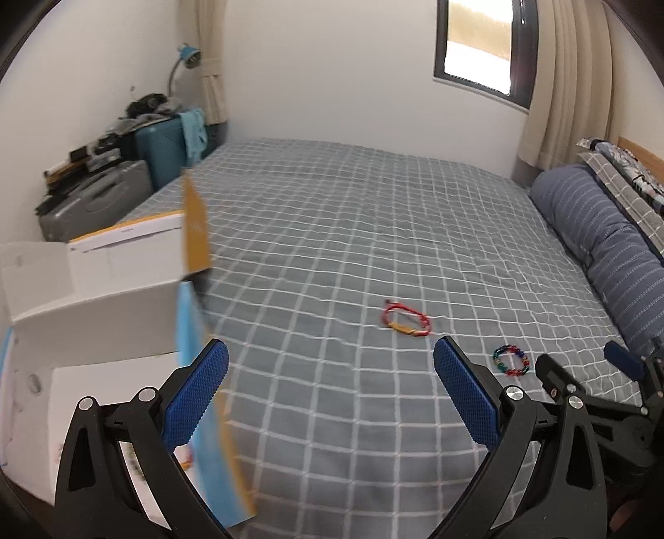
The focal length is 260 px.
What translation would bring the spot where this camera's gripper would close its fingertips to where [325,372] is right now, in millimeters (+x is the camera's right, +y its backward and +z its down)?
(-6, -169, 88)

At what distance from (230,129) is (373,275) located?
1141 mm

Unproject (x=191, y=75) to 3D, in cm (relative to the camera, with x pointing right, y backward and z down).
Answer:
(-68.5, -82.6, -97.2)

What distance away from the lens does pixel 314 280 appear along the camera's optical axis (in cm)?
44.1

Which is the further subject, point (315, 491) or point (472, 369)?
point (315, 491)

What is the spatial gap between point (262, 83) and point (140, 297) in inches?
45.71

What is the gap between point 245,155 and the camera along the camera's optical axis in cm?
96.8

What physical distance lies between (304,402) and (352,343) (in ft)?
0.359

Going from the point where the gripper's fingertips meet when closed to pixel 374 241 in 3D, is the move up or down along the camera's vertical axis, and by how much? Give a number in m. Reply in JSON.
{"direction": "up", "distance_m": 0.105}

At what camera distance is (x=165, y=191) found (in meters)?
0.743

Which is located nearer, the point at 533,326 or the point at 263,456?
the point at 263,456

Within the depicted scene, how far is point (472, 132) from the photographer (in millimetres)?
903

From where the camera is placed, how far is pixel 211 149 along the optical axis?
1.051 metres

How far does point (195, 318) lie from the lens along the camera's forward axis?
0.234m

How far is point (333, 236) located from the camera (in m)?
0.569

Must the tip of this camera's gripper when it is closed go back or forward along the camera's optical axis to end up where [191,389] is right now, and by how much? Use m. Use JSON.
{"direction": "back", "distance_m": 0.057}

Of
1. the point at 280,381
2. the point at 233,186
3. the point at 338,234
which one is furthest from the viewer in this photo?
the point at 233,186

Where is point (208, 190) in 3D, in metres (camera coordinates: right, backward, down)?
(-0.404, -0.749, -0.273)

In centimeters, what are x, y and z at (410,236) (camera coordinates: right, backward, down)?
(19.5, -59.5, -8.8)

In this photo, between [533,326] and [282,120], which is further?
[282,120]

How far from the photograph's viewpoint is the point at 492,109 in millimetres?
806

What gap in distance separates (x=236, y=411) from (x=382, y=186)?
2.598ft

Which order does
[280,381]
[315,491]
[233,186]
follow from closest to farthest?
1. [315,491]
2. [280,381]
3. [233,186]

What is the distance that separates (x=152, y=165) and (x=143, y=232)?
1.907ft

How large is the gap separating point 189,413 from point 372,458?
23.2 centimetres

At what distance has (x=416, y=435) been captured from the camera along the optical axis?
0.235 metres

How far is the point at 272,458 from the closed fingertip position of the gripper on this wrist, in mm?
187
